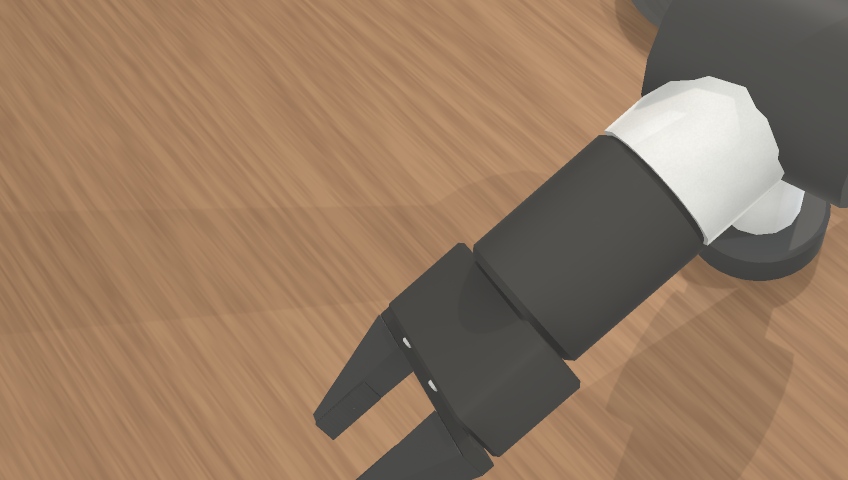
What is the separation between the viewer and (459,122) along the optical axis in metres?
0.974

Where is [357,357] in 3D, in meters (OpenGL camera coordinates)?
(-0.029, -0.051, -0.487)

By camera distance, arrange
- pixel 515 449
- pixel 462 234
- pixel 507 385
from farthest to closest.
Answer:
pixel 462 234 → pixel 515 449 → pixel 507 385

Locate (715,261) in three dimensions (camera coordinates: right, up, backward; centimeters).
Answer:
(22.1, -1.6, -84.8)

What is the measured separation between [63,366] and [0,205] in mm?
188

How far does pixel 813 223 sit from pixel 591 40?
0.276 metres

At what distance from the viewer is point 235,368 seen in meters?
0.878

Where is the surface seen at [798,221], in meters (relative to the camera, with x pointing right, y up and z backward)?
(0.278, 0.014, -0.832)

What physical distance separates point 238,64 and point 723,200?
704mm

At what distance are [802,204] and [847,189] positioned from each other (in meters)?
0.433

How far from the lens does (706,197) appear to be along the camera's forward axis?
422 mm

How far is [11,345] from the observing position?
3.022 feet

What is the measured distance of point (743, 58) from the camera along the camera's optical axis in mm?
416

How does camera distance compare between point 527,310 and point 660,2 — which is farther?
point 660,2

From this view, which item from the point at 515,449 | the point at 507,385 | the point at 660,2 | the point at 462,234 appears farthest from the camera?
the point at 660,2

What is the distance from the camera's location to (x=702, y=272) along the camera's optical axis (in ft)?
2.823

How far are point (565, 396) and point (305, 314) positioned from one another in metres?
0.497

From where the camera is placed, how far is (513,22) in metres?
1.025

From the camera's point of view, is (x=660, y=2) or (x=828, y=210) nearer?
(x=828, y=210)

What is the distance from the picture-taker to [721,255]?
0.835 m

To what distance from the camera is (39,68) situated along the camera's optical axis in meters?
1.087

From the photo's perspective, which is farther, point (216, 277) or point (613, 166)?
point (216, 277)

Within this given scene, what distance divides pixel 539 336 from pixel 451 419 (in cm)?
4.7
